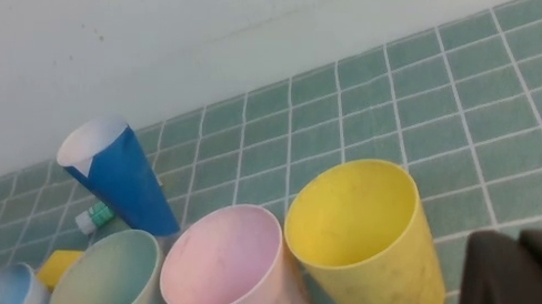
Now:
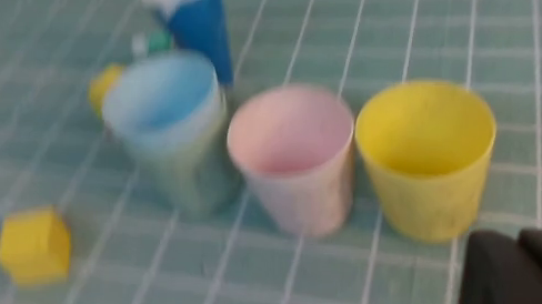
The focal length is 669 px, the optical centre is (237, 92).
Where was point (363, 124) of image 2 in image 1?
[294, 227]
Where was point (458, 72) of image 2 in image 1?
[392, 153]
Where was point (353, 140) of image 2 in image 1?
[285, 245]
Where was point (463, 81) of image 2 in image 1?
[399, 161]
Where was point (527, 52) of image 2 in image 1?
[451, 115]
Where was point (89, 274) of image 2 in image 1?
out of view
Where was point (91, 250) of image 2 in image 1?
out of view
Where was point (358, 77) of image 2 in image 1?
[299, 185]
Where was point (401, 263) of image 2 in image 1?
out of view
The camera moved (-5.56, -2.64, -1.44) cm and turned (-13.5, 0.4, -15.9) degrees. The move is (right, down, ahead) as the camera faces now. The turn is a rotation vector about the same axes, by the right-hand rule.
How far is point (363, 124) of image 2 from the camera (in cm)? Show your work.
Same point in image 1: (294, 227)
Lens distortion: small
Without the rotation = (294, 227) rotated by (13.5, -0.4, 15.9) degrees = (271, 79)
Disparity in x = 271 - 363 = -92 px
Pixels from centre = 271 - 237 = 34 px
Depth = (focal length · move right - pixels from centre · move ahead) / disparity = (669 · (-5.56) - 34 · (-1.44)) / (-92) = (-3719.64 - (-48.96)) / (-92) = -3670.68 / (-92) = 39.9 cm
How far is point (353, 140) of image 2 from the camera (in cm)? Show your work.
Same point in image 1: (285, 245)
Lens distortion: small
Without the rotation = (285, 245) rotated by (13.5, -0.4, 15.9) degrees = (258, 93)
Disparity in x = 258 - 353 = -95 px
Pixels from centre = 258 - 237 = 21 px
Depth = (focal length · move right - pixels from centre · move ahead) / disparity = (669 · (-5.56) - 21 · (-1.44)) / (-95) = (-3719.64 - (-30.24)) / (-95) = -3689.4 / (-95) = 38.8 cm
